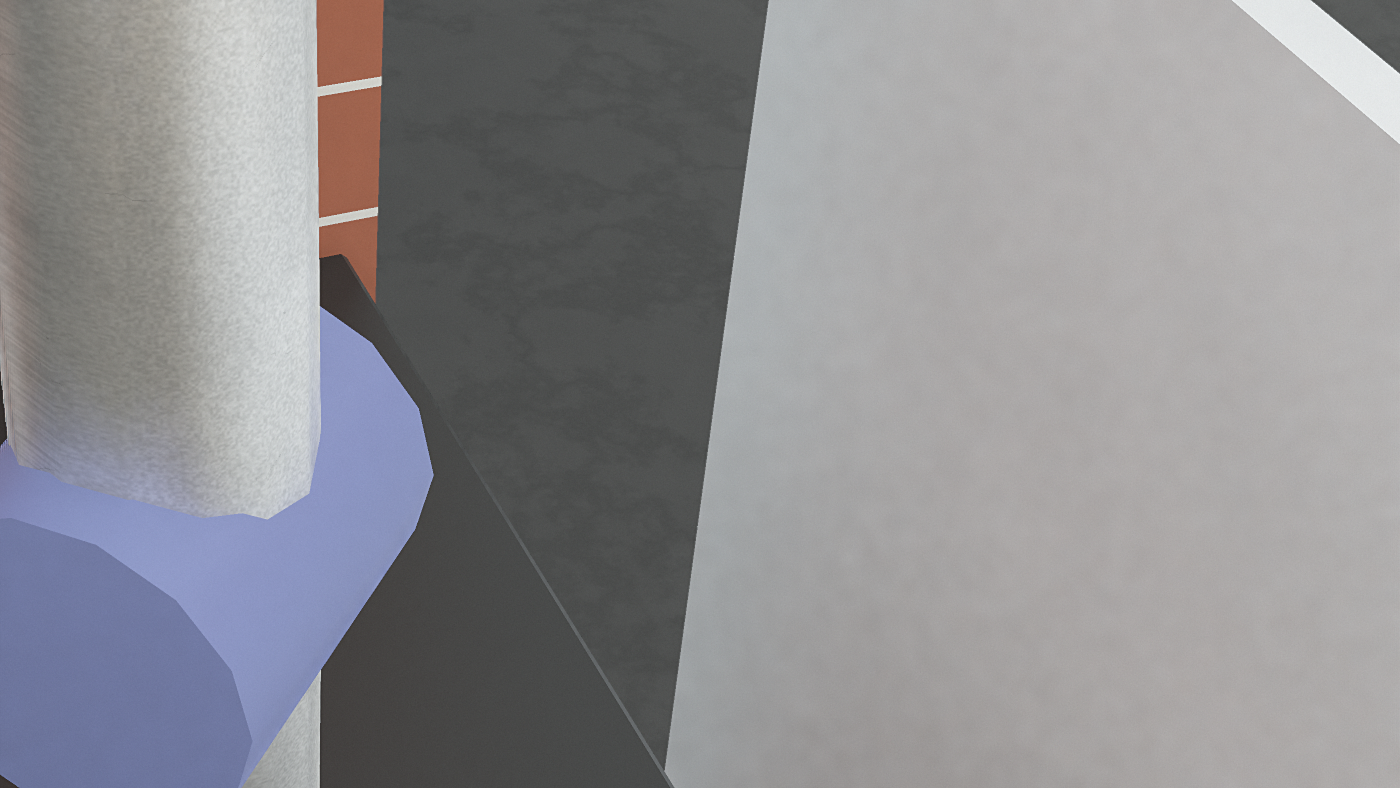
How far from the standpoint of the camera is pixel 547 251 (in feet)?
7.87

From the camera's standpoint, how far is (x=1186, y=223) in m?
0.67

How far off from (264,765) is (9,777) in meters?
0.04

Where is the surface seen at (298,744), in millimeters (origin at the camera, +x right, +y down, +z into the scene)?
(-73, 64, 468)

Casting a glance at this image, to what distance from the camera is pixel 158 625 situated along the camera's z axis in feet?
1.34

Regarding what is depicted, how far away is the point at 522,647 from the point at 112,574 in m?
0.29

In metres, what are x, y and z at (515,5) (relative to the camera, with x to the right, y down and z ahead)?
(-0.197, -0.414, 2.737)

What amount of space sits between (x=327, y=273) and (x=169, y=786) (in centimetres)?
39.1

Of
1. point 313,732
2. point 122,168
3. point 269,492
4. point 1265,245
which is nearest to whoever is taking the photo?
point 122,168

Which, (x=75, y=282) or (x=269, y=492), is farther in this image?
(x=269, y=492)

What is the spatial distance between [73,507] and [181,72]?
0.08m

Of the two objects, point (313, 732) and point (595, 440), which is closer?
point (313, 732)

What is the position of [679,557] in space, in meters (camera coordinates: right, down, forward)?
(-0.017, 0.133, 2.089)

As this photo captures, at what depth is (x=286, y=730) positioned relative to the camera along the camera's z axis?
462 millimetres

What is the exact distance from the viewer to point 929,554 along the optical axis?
0.84m

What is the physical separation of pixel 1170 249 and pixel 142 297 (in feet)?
1.19

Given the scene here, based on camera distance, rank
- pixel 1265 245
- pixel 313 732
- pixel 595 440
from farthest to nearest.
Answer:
pixel 595 440
pixel 1265 245
pixel 313 732

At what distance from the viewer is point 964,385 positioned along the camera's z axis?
794 mm

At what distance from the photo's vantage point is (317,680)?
473 mm

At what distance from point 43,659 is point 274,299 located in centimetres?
7.5

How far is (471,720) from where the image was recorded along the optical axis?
2.183 ft

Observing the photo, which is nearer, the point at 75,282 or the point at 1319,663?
the point at 75,282

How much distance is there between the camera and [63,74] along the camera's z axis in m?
0.36
